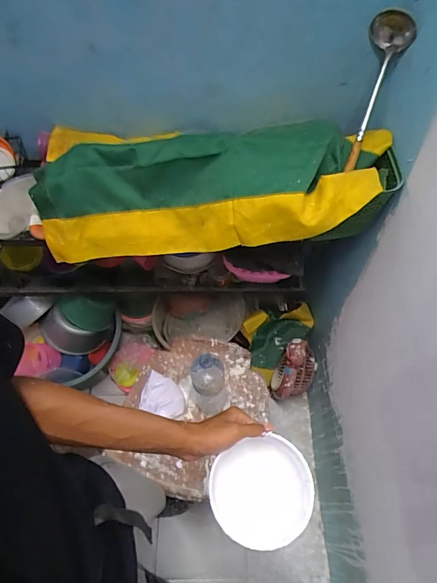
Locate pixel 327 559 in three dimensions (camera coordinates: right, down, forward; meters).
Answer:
(0.355, 0.871, 1.279)

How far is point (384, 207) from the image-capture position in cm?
85.8

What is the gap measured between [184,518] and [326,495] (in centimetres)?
48.2

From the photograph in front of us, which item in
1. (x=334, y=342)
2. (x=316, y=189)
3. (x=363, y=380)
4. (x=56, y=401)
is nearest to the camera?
(x=56, y=401)

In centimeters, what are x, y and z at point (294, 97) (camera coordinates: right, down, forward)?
(21.0, -53.6, 108.6)

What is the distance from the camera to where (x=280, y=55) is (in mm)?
995

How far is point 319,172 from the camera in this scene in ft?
2.650

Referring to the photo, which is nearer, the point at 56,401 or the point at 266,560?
the point at 56,401

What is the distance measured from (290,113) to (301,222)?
499 millimetres

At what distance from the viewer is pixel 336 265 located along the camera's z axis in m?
1.089

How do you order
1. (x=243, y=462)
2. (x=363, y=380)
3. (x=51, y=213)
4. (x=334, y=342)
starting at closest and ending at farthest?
(x=243, y=462) → (x=51, y=213) → (x=363, y=380) → (x=334, y=342)

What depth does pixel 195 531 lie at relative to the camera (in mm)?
1303

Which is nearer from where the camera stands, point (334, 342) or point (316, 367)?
point (334, 342)

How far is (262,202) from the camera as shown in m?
0.792

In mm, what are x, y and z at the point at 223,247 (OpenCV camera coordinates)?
(11, -96, 865)

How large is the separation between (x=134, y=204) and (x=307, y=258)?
502 millimetres

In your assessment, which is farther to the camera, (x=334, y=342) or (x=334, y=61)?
(x=334, y=342)

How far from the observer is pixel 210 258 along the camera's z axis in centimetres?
114.4

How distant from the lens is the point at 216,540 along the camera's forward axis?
1.281m

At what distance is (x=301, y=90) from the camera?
1.066 metres

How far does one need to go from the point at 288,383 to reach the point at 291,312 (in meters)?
0.248

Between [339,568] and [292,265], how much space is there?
0.924m

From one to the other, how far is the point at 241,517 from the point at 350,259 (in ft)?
2.383
